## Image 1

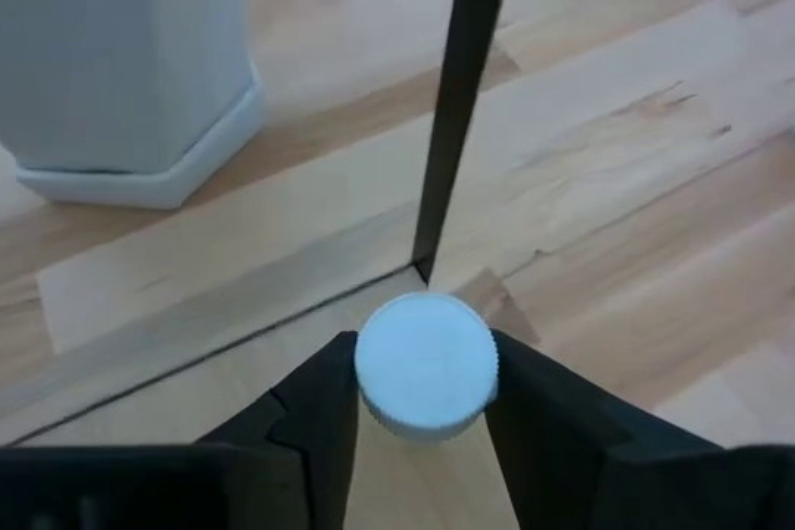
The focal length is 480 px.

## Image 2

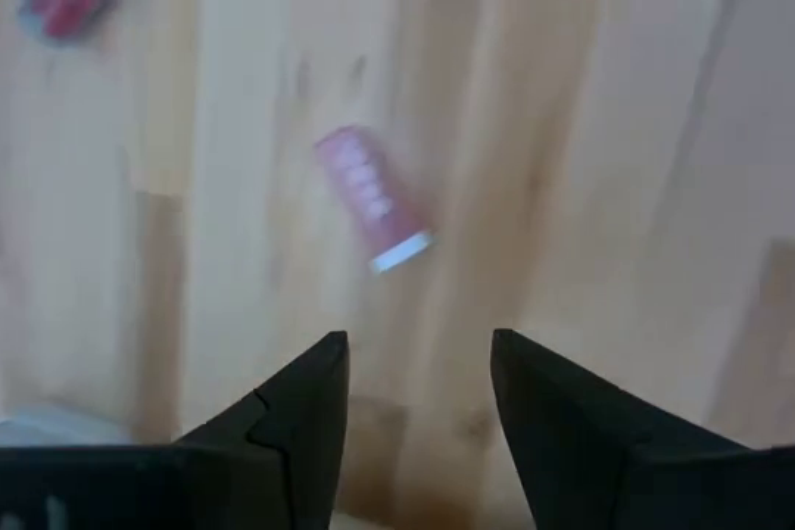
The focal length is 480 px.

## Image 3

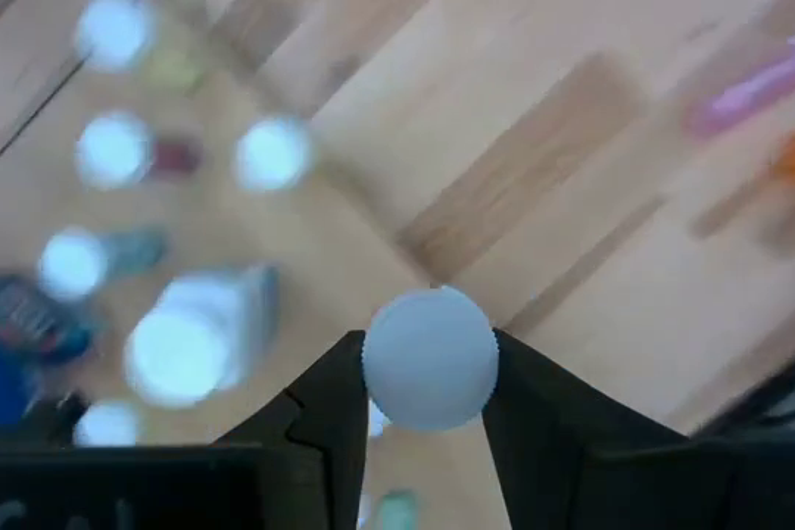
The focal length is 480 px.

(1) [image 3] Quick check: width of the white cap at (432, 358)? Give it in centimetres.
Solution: Around 2.5 centimeters across.
